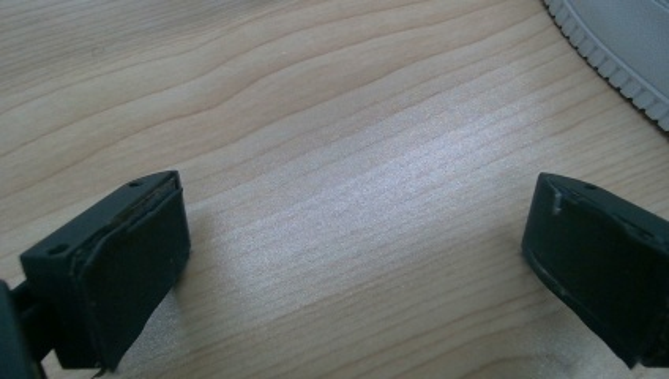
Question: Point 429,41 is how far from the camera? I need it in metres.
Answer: 0.126 metres

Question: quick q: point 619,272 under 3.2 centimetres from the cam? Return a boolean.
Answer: False

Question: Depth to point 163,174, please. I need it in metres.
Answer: 0.078 metres

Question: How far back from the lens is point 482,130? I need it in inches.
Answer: 4.4 inches

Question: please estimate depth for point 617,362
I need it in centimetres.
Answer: 8.7 centimetres

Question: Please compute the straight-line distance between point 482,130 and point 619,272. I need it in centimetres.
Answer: 6.1 centimetres

